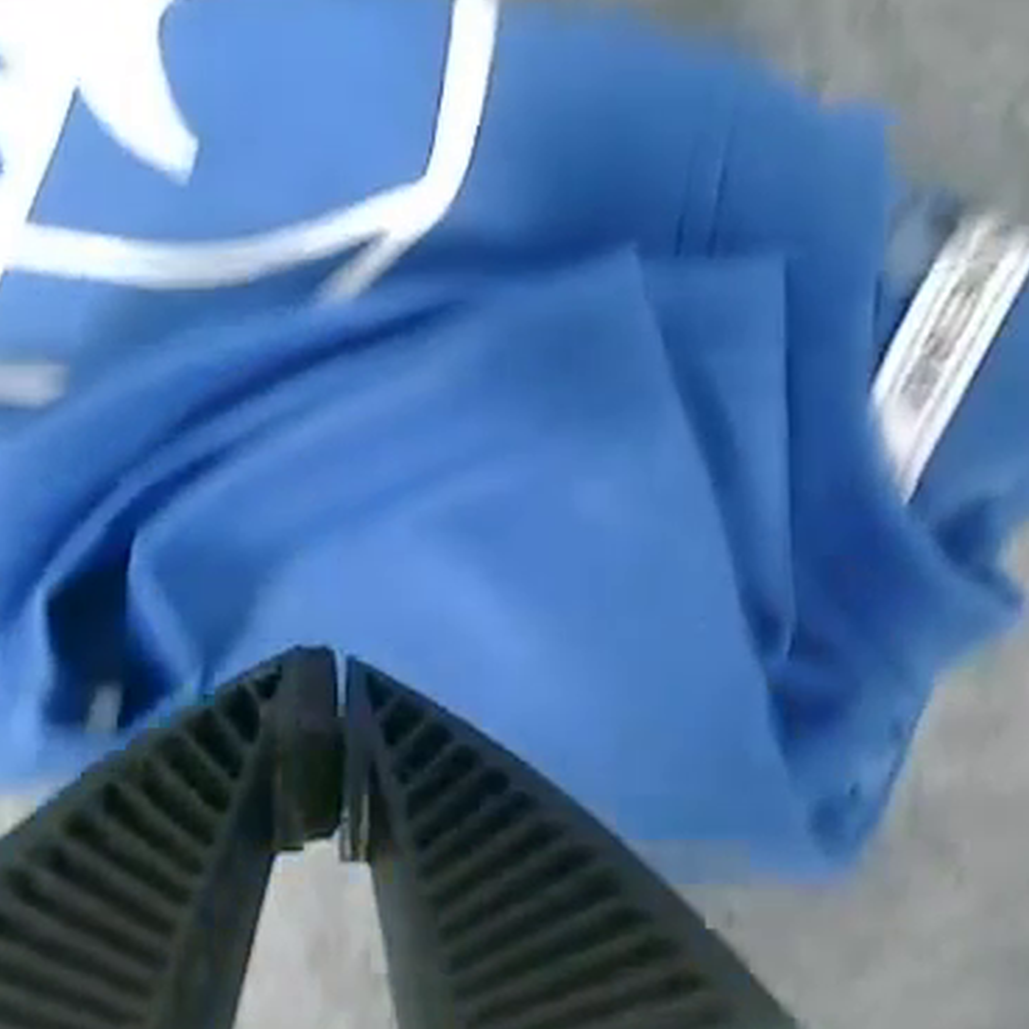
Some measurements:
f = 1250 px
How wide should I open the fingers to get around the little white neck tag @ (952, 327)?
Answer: 13 mm
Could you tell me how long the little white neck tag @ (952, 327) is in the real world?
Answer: 35 mm
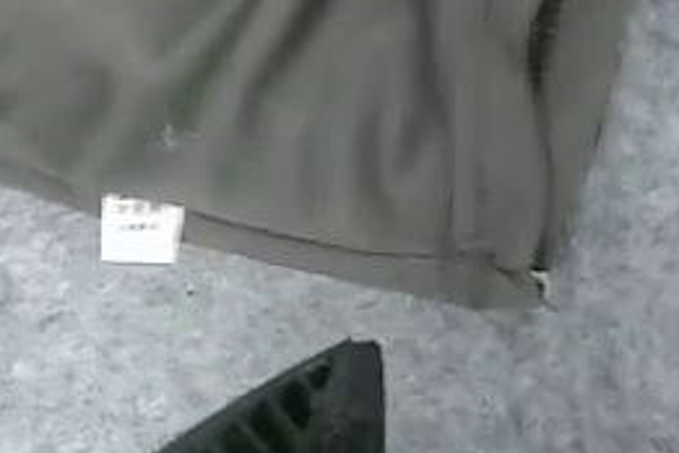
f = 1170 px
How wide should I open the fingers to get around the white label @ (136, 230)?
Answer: 17 mm
